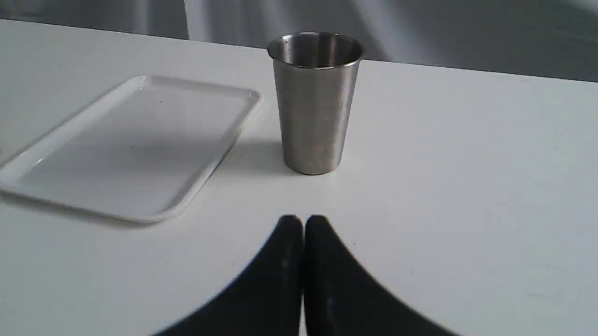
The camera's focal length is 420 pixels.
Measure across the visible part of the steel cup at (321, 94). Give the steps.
Physical size ≈ 14.2 cm
Endpoints: (312, 32), (333, 170)
Size in the image = sqrt((333 - 312)^2 + (170 - 32)^2) = 140 px
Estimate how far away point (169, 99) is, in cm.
55.1
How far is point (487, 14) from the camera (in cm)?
106.2
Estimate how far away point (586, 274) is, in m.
0.33
